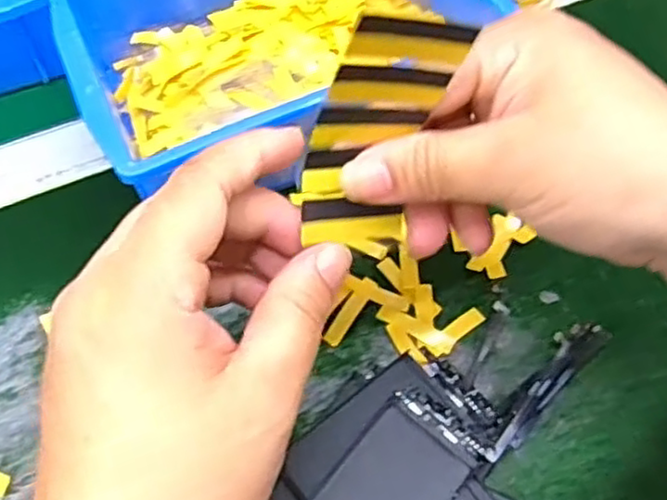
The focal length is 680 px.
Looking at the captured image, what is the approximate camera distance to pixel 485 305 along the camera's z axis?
302mm

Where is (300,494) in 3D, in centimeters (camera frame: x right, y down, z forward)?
(-1.1, 8.3, 24.5)

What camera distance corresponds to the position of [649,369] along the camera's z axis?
285mm

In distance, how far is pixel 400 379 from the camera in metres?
0.264

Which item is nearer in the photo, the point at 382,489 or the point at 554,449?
the point at 382,489

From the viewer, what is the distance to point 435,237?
0.726 ft

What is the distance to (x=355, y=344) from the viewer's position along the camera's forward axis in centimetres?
29.5

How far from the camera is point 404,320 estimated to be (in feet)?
0.973

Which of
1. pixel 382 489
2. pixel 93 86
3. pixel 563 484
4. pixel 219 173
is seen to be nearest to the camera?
pixel 219 173

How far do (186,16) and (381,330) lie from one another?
8.10 inches

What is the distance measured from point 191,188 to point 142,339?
4.0 cm

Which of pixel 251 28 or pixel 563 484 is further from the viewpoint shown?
pixel 251 28

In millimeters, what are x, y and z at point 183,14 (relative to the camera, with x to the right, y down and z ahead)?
(-83, -131, 367)

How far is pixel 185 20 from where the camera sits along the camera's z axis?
14.53 inches

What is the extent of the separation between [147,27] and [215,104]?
7.5 cm

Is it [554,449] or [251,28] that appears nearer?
[554,449]

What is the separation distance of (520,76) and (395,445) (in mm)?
132

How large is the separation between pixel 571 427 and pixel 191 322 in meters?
0.176

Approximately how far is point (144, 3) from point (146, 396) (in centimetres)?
26.1

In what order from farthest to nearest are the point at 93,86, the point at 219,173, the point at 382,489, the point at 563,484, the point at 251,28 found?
the point at 251,28 → the point at 93,86 → the point at 563,484 → the point at 382,489 → the point at 219,173

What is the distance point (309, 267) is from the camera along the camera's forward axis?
19.7 cm

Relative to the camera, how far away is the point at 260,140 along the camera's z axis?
0.193 m

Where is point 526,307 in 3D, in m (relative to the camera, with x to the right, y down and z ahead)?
(0.085, 0.025, 0.302)
